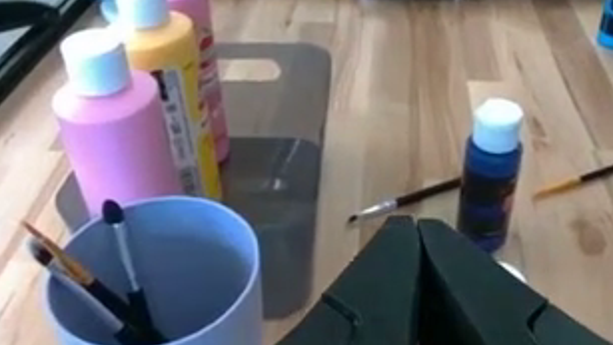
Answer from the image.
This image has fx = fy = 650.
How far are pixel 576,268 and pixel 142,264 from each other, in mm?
269 mm
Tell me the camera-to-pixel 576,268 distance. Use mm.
401 mm
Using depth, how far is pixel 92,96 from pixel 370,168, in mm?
234 mm
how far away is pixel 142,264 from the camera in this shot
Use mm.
282 mm
